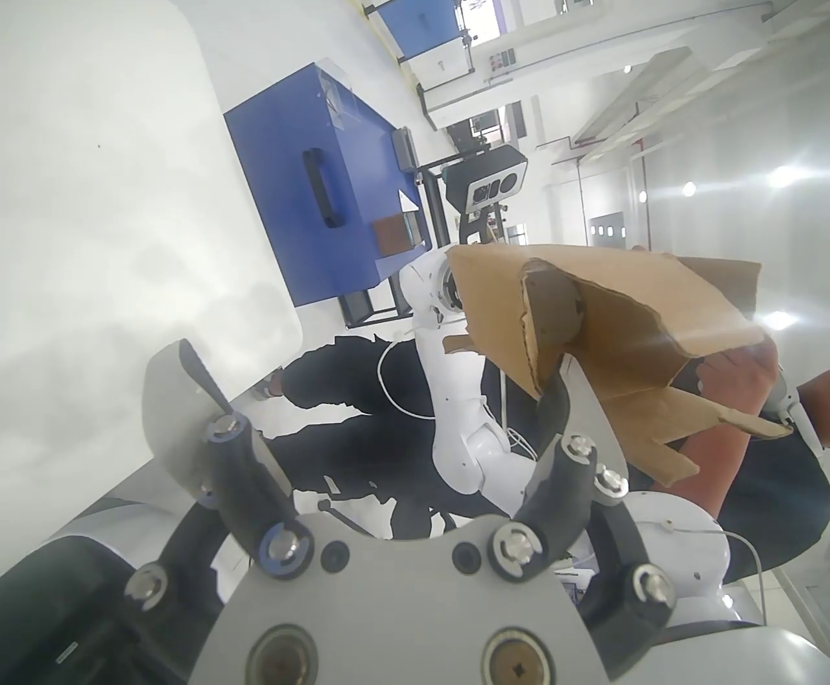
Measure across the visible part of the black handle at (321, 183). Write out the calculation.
True size ≈ 14.3 cm
Edges: (310, 148), (335, 227)
Size in pixels = √((335 - 310)² + (227 - 148)²) = 83 px
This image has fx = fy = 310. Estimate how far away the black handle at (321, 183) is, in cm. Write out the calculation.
Distance from the camera = focal length × true size / size in pixels = 310 × 14.3 / 83 = 53.4 cm
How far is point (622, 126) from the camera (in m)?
5.82
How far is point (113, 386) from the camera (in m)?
0.30
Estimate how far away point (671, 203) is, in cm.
523.7
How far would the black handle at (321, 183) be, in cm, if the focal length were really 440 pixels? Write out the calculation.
Distance from the camera = focal length × true size / size in pixels = 440 × 14.3 / 83 = 75.8 cm
